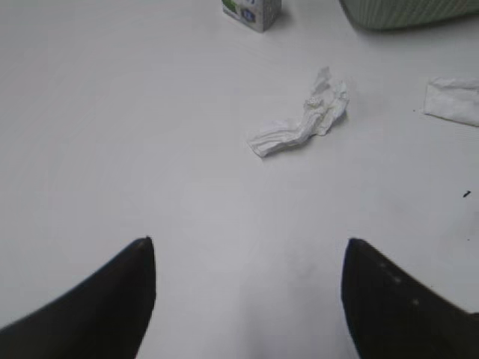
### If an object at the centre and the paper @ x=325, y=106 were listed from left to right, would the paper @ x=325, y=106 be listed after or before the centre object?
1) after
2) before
1

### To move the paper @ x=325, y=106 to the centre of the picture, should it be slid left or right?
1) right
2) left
2

